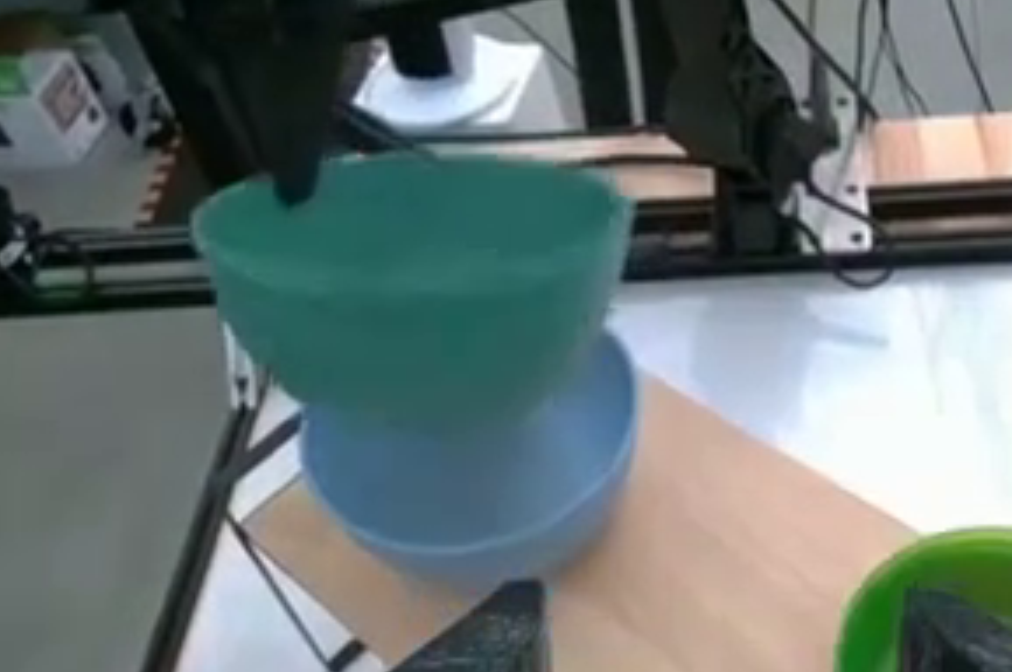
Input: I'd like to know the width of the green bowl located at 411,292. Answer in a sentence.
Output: The true width of the green bowl located at 411,292 is 0.125 meters.
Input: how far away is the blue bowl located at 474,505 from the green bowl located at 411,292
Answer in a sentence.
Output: A straight line from the green bowl located at 411,292 to the blue bowl located at 474,505 would be 0.157 meters long.
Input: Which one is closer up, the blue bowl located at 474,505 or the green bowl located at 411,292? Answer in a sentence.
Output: Looking at the blue bowl located at 474,505 and the green bowl located at 411,292, the camera sits closer to the green bowl.
